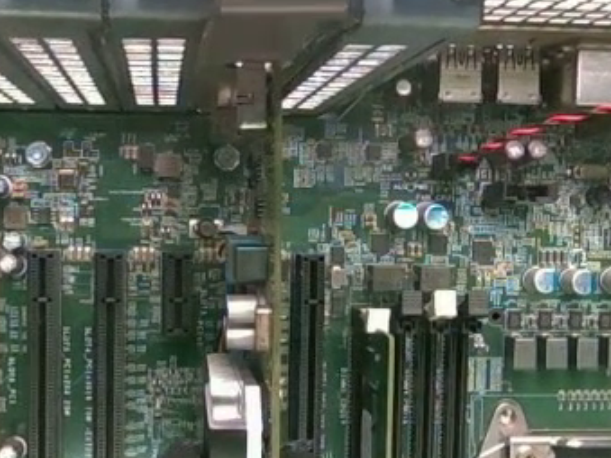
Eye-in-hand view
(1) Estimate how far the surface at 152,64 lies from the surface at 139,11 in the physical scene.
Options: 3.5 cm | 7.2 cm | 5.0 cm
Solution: 3.5 cm
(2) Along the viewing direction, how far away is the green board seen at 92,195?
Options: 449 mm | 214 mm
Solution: 214 mm
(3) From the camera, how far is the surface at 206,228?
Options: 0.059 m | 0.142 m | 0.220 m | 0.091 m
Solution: 0.220 m
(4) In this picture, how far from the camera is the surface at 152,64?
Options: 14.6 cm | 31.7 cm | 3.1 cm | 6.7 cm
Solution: 14.6 cm
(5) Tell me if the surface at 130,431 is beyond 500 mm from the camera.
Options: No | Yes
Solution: No
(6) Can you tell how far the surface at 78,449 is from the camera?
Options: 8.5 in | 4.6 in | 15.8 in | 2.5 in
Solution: 8.5 in
